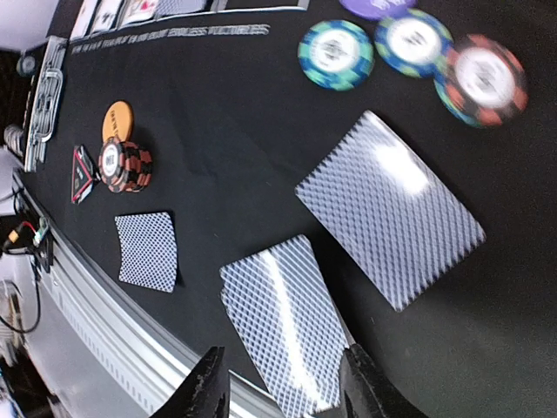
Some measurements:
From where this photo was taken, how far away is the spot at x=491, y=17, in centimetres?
10.8 cm or so.
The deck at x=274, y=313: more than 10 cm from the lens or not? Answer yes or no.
Yes
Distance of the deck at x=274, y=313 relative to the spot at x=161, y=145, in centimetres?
Approximately 15.3 cm.
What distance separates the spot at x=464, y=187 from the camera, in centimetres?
Around 12.6 cm.
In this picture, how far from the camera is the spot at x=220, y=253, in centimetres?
Roughly 19.6 cm from the viewpoint.
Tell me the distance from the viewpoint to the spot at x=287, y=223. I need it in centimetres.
Depth: 17.2 cm.
